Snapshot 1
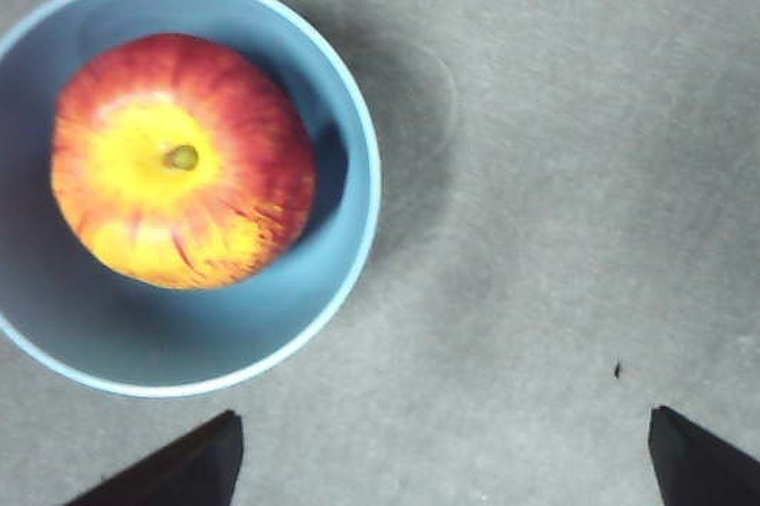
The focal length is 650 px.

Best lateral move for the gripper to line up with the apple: left.
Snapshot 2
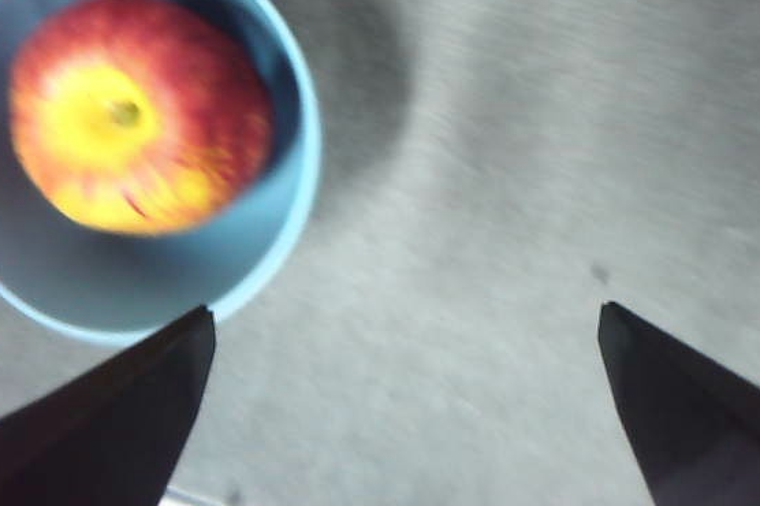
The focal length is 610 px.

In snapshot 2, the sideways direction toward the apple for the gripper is left.
